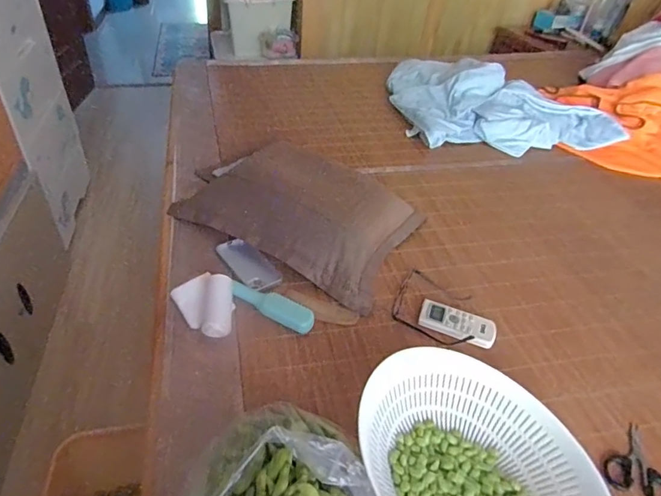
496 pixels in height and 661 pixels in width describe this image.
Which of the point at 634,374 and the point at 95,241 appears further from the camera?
the point at 95,241

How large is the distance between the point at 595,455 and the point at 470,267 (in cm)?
38.3

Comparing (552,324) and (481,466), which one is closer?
(481,466)

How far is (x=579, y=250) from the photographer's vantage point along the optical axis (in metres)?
0.993

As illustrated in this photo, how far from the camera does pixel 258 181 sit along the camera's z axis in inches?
36.32

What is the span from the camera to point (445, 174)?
4.101 feet

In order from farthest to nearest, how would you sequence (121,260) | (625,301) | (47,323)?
(121,260) → (47,323) → (625,301)

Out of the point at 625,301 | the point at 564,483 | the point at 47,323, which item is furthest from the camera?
the point at 47,323

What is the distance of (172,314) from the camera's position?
722 millimetres

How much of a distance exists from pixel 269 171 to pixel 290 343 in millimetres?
402

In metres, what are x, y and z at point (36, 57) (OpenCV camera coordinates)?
(-1.040, -0.673, 1.421)

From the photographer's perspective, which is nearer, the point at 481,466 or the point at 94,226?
the point at 481,466

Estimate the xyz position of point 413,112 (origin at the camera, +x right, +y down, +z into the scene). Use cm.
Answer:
(27.9, -47.1, 152.2)

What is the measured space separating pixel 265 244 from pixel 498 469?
0.530 meters

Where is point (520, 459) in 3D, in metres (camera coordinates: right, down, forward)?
(0.235, 0.264, 0.580)

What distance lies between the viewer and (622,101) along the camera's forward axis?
5.036 ft

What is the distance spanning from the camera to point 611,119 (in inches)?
57.14

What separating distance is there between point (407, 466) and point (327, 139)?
1009 mm

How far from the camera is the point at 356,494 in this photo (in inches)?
19.14

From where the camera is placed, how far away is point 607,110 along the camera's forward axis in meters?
1.526

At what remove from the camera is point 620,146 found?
141.2cm

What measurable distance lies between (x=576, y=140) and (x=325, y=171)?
2.896 ft

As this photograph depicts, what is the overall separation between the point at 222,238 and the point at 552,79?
1908 millimetres
